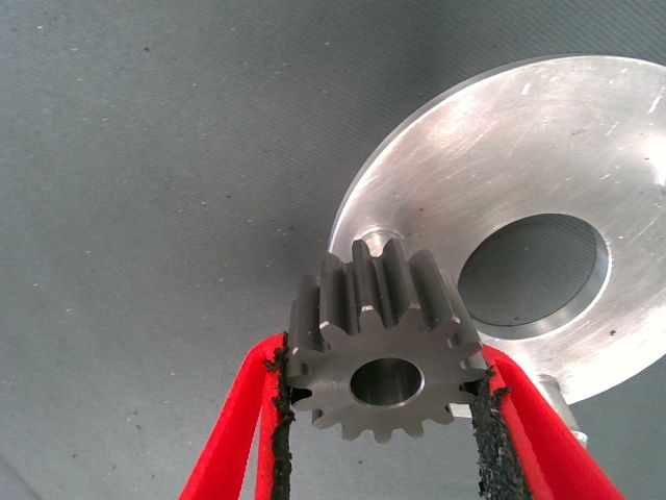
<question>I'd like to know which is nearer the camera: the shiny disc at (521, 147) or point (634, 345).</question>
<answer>the shiny disc at (521, 147)</answer>
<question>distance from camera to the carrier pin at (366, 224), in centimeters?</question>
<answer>12.3 centimeters</answer>
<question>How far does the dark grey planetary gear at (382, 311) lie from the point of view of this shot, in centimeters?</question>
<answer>7.9 centimeters</answer>
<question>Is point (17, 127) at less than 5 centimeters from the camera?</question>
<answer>no</answer>
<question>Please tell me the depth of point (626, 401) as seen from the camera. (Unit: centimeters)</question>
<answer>17.4 centimeters</answer>
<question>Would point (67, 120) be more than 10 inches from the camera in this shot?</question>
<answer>no</answer>
